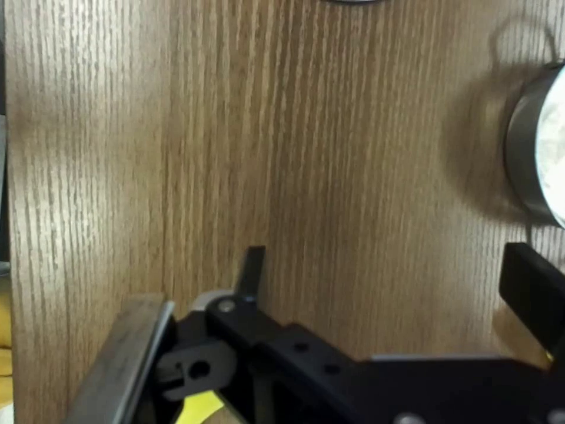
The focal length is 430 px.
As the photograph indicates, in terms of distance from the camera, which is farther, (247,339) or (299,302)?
(299,302)

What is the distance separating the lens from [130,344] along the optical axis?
0.327 feet

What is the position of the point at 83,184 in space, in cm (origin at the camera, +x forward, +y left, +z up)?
(18.5, 8.1, 1.2)

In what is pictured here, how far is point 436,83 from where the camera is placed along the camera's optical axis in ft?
0.67

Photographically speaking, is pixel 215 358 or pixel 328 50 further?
pixel 328 50

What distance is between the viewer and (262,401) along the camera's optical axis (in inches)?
3.84

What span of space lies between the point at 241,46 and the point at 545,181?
0.550ft

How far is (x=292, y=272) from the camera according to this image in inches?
8.00

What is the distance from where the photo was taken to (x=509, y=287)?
0.15 metres

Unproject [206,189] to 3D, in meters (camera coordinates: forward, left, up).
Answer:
(0.193, 0.033, 0.010)

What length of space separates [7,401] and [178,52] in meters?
0.97

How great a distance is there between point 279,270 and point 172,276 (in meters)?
0.05

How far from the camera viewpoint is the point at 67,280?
18.9 centimetres

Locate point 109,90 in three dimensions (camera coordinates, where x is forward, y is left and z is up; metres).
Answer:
(0.182, 0.070, 0.050)

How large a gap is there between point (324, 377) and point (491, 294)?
0.570 ft

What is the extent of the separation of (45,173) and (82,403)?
125mm

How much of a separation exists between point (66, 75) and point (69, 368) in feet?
0.40

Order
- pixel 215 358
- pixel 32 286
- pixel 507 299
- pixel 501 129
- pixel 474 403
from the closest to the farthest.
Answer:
pixel 474 403
pixel 215 358
pixel 507 299
pixel 32 286
pixel 501 129

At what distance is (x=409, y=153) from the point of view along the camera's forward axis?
20.5 cm

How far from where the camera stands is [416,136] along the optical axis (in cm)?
20.5

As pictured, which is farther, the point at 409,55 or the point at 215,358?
the point at 409,55

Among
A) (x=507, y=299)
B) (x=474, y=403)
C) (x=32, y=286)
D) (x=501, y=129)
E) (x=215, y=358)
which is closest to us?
(x=474, y=403)

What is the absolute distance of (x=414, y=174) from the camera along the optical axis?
207mm
